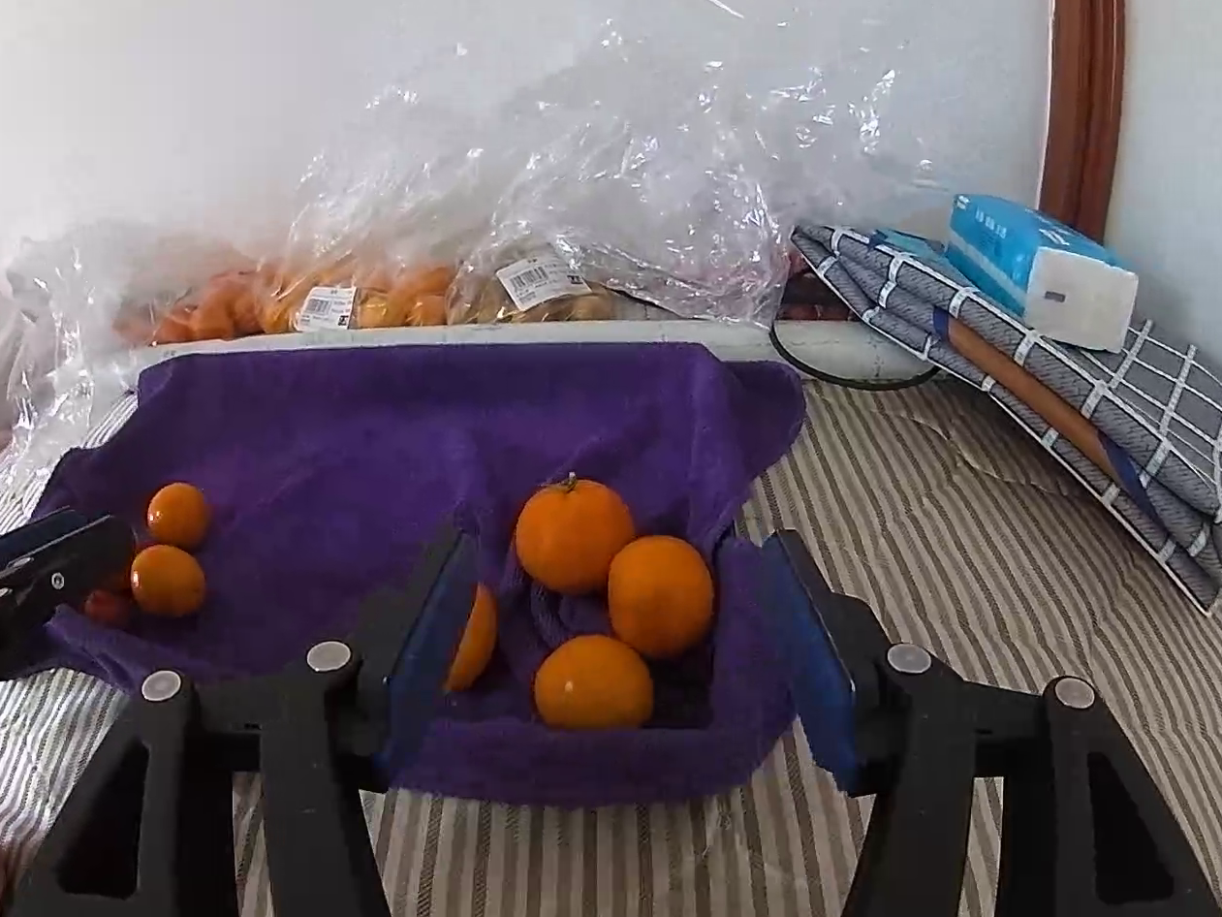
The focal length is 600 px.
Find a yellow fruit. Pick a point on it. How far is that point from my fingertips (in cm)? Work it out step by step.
Where the fingertips would meet: pixel (622, 552), depth ≈ 12.9 cm
Yellow fruit: pixel (571, 526), depth ≈ 19.7 cm
Forward = object depth - fingertip depth = 19.7 - 12.9 = 6.8 cm
Right of the fingertips ≈ -1.7 cm
Down from the fingertips ≈ 1.0 cm
Straight-line distance = sqrt(forward^2 + right^2 + down^2) = sqrt(6.8^2 + (-1.7)^2 + 1.0^2) = 7.1 cm
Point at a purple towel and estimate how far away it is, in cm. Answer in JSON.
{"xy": [329, 461], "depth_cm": 27.6}
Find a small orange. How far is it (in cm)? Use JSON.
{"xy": [593, 684], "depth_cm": 15.3}
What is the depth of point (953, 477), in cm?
25.9
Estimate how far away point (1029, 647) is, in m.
0.17
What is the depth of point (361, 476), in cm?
26.6
